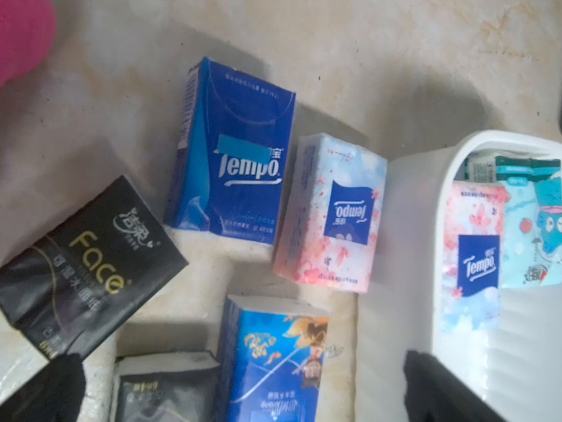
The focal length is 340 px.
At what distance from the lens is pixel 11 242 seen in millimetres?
135

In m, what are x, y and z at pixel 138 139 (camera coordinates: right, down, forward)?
(-0.070, -0.033, 0.158)

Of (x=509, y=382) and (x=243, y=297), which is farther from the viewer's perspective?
(x=509, y=382)

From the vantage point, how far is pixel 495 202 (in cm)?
19.7

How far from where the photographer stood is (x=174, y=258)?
148 mm

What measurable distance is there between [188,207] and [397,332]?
13.0 centimetres

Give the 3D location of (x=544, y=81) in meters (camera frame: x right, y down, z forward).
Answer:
(0.254, -0.119, 0.347)

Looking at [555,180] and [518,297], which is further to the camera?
[518,297]

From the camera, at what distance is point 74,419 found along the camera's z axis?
0.093m

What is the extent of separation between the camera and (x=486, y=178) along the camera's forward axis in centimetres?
20.8

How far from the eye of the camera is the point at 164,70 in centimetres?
16.2

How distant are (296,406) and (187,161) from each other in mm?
124

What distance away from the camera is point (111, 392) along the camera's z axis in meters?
0.161

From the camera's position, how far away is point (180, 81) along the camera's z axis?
16.6 cm

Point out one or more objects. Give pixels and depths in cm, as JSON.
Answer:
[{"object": "blue illustrated packet", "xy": [271, 388], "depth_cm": 17.1}, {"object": "dark blue Tempo packet", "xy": [230, 150], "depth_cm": 15.2}, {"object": "crinkled black Face packet", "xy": [85, 263], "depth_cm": 12.9}, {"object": "pink-and-white Tempo packet", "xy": [330, 214], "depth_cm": 18.2}]

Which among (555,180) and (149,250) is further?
(555,180)

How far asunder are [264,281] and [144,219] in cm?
8.4

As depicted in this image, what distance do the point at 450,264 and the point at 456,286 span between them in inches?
0.42
